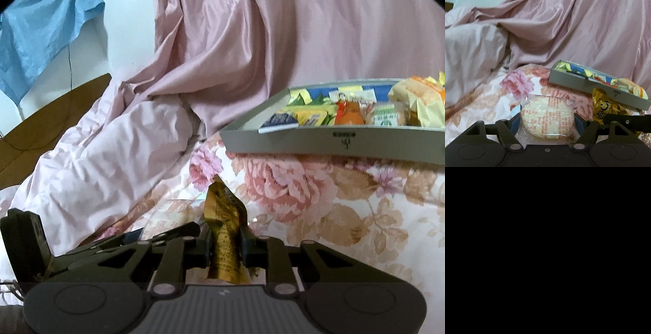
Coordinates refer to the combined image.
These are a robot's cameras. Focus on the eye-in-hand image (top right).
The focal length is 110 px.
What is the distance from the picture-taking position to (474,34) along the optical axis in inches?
7.84

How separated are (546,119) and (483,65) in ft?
0.75

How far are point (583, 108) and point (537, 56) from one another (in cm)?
30.1

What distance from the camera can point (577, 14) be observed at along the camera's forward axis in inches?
16.13

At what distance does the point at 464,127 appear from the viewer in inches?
5.50

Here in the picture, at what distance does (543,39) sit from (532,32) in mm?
61

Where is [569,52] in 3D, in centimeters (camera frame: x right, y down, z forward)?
(11.7, -16.7, 55.6)

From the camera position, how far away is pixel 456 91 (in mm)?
160

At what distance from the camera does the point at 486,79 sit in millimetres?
283

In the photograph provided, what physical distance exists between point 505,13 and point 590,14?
1.511 feet

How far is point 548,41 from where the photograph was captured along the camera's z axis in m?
0.42

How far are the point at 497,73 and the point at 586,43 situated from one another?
46.5cm

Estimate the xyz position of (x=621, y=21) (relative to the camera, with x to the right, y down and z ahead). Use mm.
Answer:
(404, -347, 421)

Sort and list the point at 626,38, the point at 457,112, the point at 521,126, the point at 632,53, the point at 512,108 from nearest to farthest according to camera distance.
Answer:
the point at 521,126 < the point at 457,112 < the point at 512,108 < the point at 626,38 < the point at 632,53

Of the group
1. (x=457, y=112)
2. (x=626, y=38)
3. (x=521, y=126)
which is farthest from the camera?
(x=626, y=38)

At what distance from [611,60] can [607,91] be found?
380 mm

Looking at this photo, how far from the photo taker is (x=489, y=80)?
0.30 metres

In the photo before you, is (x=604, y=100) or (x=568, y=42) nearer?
(x=604, y=100)

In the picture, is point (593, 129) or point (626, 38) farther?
point (626, 38)

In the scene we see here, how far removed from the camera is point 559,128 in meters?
0.11

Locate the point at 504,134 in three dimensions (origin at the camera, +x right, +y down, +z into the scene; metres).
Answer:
(-0.033, 0.038, 0.071)

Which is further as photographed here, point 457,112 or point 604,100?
point 457,112

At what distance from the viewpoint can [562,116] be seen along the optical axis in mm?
125
